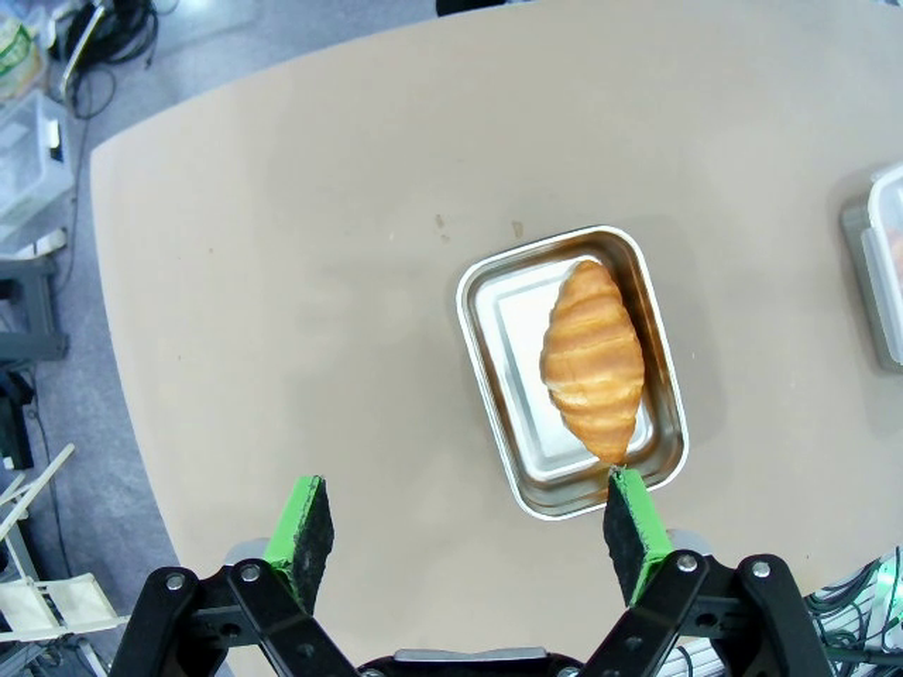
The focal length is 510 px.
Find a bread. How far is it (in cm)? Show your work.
Pixel: (590, 363)
Endpoints: (578, 438), (610, 278)
Size in pixels = √((610 − 578)² + (438 − 278)²) = 163 px
Physical size ≈ 11.5 cm
Distance from the camera = focal length × physical size ÷ size in pixels = 510 × 11.5 ÷ 163 = 36.0 cm
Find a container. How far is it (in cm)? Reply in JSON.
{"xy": [510, 289], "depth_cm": 36.8}
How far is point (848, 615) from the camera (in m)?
0.536
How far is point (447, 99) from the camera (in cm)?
36.3
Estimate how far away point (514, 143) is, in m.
0.363
